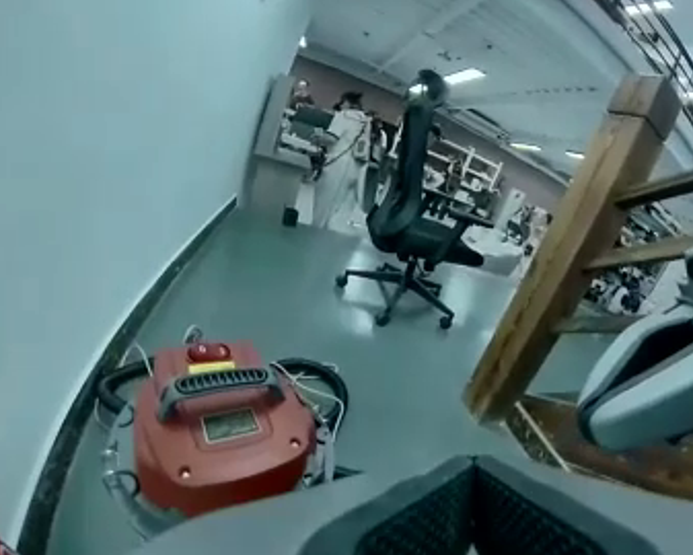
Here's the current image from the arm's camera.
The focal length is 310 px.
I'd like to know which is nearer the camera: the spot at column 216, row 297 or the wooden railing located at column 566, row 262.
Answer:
The wooden railing located at column 566, row 262.
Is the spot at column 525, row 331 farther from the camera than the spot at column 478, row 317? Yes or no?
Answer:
No.
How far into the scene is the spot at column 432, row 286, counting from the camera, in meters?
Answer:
1.87 m.
